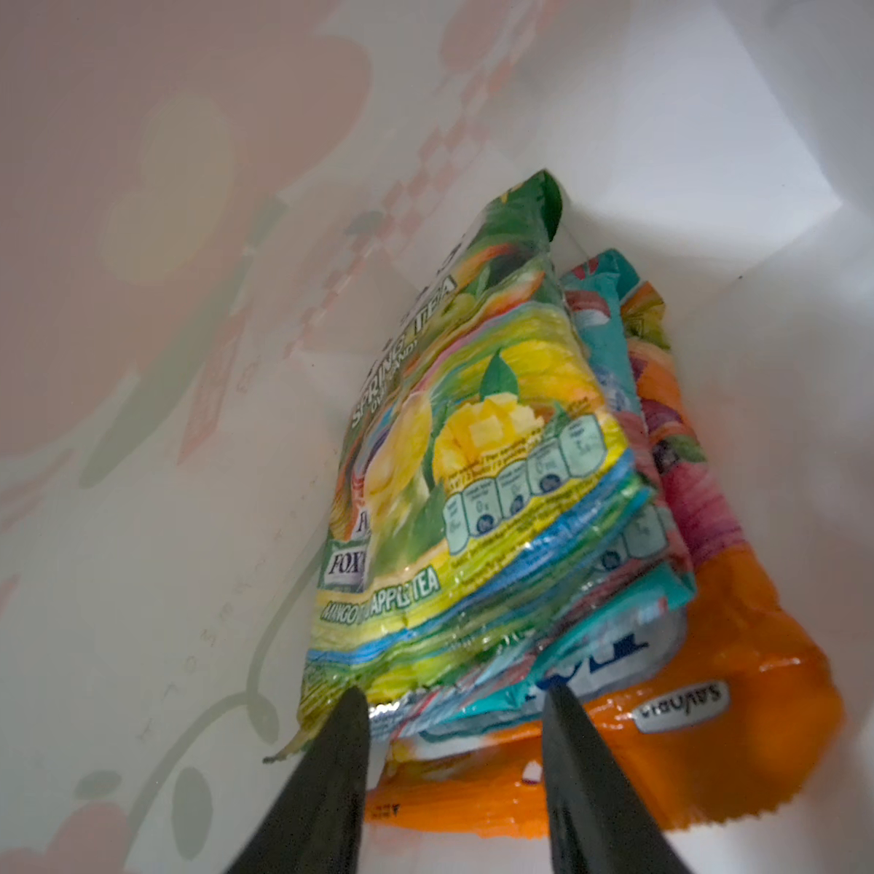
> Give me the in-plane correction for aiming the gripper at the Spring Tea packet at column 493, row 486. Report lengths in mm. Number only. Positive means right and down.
[12, -16]
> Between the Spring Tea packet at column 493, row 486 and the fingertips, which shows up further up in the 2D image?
the Spring Tea packet at column 493, row 486
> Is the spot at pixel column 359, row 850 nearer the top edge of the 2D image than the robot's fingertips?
no
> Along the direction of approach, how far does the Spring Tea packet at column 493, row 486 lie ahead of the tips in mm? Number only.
50
